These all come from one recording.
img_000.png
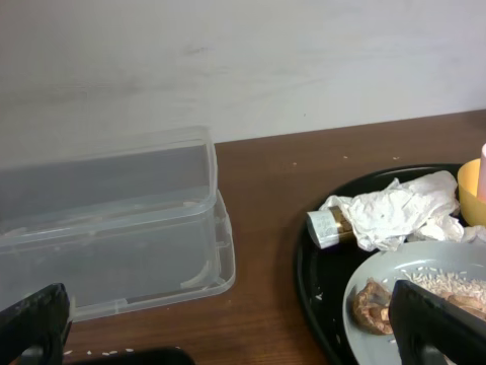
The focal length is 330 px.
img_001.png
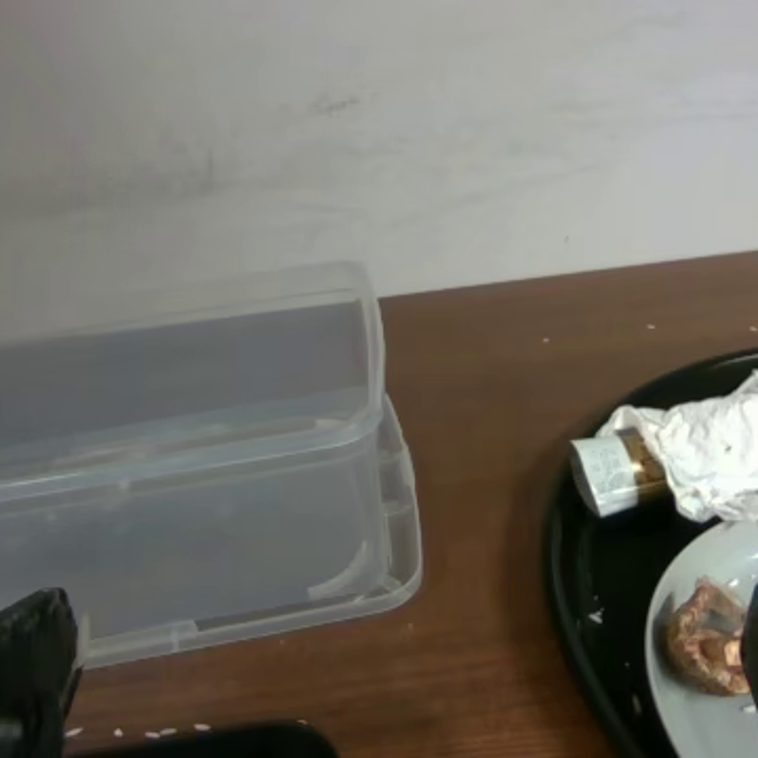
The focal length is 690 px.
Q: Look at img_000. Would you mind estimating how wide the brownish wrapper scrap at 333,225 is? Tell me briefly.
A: 1.5 inches
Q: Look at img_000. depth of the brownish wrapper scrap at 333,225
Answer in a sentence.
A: Its depth is about 13.0 inches.
